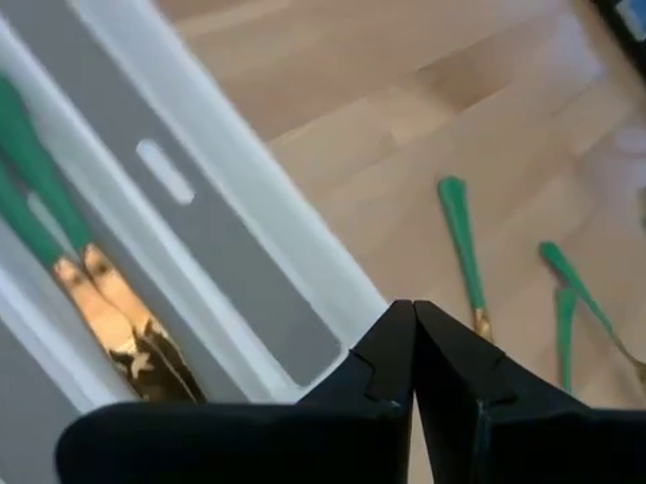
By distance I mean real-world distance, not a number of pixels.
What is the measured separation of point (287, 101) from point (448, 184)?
0.132 m

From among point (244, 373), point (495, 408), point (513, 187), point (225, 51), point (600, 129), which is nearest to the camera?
point (495, 408)

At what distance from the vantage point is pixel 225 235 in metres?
0.253

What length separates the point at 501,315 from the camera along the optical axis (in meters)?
0.312

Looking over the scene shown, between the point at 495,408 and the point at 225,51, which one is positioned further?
the point at 225,51

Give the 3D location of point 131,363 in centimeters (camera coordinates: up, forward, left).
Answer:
(-5.8, 21.3, 9.1)

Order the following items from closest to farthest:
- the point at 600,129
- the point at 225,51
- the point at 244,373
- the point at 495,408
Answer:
the point at 495,408
the point at 244,373
the point at 225,51
the point at 600,129

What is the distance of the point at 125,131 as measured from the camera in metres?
0.249

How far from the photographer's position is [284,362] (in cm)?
24.4

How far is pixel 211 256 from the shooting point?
0.246 meters

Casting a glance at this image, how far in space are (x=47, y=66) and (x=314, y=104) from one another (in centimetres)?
15.3

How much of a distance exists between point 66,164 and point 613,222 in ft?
1.420

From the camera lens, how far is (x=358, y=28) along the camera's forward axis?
13.23 inches

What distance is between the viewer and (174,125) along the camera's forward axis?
0.257 m

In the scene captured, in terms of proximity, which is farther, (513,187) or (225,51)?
(513,187)

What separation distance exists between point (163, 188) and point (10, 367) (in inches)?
4.29

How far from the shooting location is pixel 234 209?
259 millimetres

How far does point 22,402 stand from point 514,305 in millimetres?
303

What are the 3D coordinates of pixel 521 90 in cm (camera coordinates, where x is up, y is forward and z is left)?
(14.0, 38.9, -18.4)

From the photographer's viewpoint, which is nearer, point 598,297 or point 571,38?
point 598,297

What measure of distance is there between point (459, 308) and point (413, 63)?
0.650 ft

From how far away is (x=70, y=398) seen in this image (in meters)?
0.207

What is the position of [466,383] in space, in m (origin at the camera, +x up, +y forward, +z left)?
(-0.021, 0.062, -0.021)
